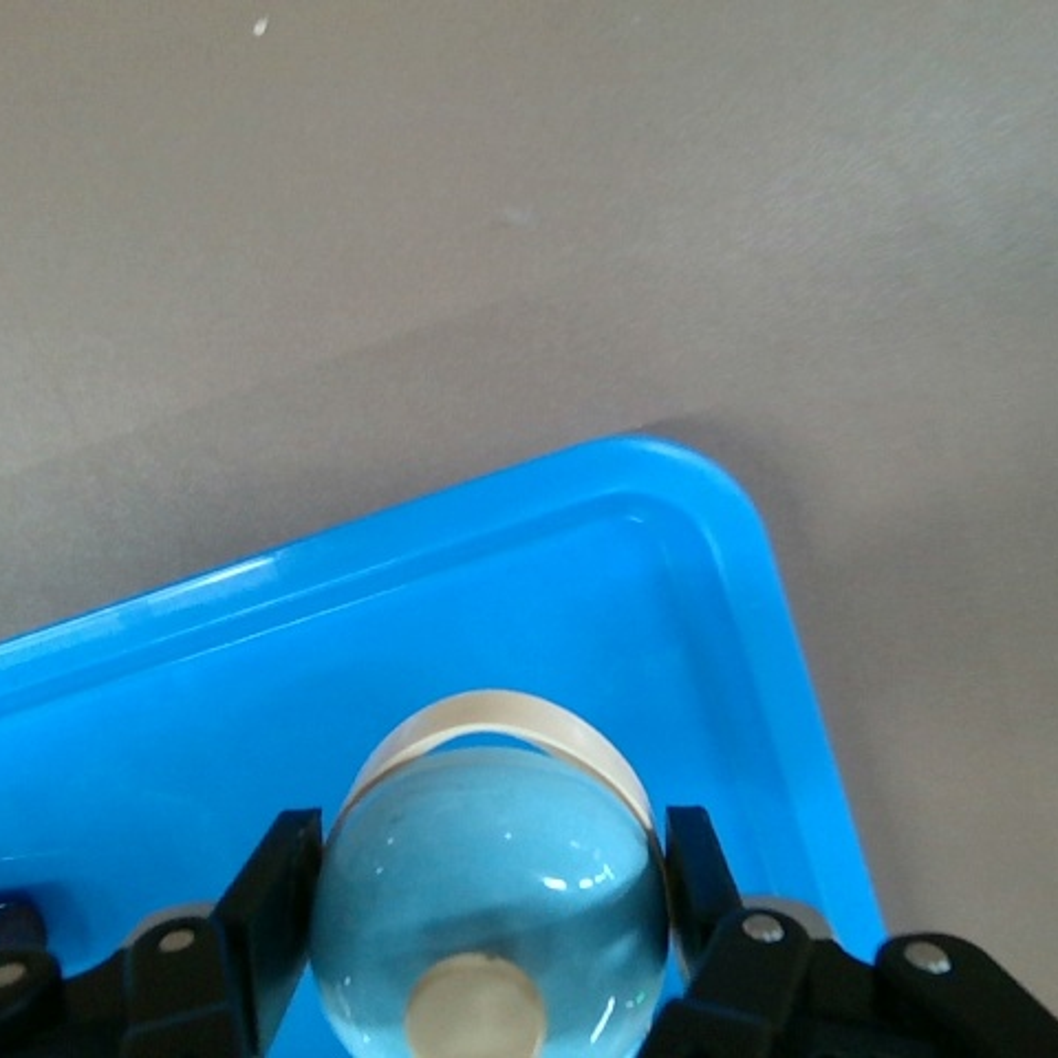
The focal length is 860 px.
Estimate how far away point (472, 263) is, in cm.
23.3
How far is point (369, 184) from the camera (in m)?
0.23
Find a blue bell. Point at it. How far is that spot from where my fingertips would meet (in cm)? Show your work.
Where the fingertips would meet: at (490, 843), depth ≈ 16.4 cm
Blue bell: at (492, 882), depth ≈ 12.6 cm
Ahead = object depth − fingertip depth = 12.6 − 16.4 = -3.8 cm
Right of the fingertips ≈ 0.3 cm
Down from the fingertips ≈ -0.8 cm
Distance = √(ahead² + right² + down²) = √((-3.8)² + 0.3² + (-0.8)²) = 3.9 cm
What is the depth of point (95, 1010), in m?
0.10
